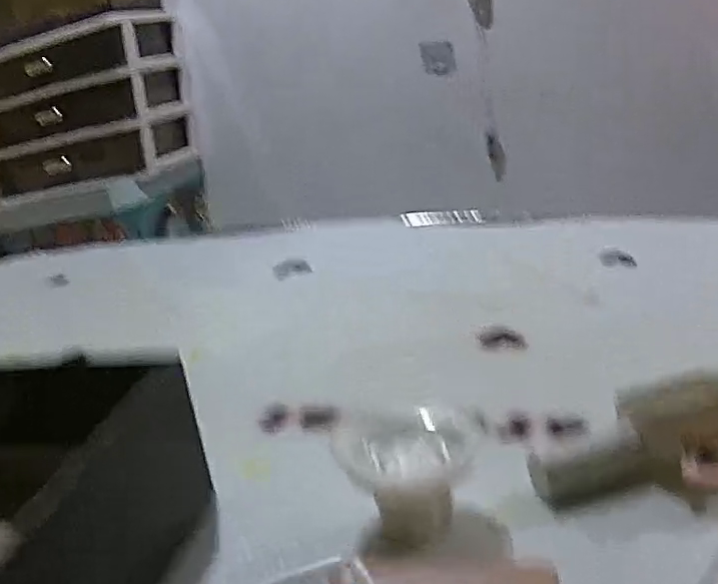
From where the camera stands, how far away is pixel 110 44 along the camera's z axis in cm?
115.9

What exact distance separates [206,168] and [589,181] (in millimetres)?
716

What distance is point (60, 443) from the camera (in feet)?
1.05

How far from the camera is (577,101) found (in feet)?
3.98

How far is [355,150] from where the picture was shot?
4.433 feet

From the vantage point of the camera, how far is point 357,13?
1.26 metres

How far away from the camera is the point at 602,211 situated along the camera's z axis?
1257 mm

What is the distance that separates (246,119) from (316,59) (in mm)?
181

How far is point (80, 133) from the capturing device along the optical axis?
4.003 feet

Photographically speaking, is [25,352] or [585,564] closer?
[585,564]

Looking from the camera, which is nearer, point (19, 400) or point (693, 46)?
point (19, 400)

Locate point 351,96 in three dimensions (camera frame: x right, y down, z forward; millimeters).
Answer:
(-9, -356, 1321)

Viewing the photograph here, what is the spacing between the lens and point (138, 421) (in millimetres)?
250

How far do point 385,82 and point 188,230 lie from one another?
454mm

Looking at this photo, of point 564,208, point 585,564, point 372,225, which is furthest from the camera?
point 564,208

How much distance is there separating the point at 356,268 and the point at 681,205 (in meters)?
0.85

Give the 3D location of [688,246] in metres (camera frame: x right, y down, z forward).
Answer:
(0.268, -0.048, 0.570)

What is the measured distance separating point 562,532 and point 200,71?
1280 mm

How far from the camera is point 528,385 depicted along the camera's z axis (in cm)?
38.1

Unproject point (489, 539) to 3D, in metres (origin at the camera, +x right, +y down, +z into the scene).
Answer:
(0.050, 0.091, 0.267)

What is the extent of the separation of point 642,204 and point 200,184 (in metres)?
0.81

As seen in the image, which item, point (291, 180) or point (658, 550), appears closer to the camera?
point (658, 550)

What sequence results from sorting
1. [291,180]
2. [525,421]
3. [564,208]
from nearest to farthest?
[525,421], [564,208], [291,180]
